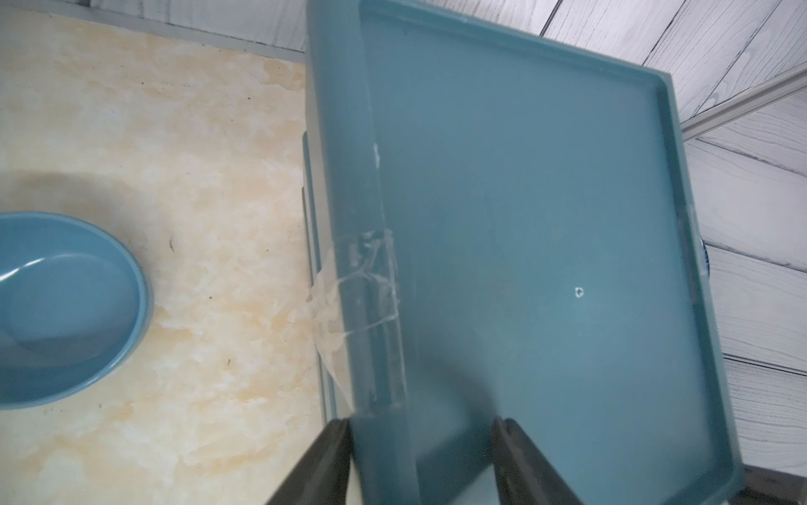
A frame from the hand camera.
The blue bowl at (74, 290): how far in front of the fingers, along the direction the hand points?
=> approximately 11.8 cm
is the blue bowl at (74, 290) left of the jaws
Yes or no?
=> yes
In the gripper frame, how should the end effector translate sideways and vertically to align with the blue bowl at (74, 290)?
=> left: 25.2 cm, then down: 2.7 cm
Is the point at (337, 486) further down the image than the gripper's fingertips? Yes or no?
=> yes
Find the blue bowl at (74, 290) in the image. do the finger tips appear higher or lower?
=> lower
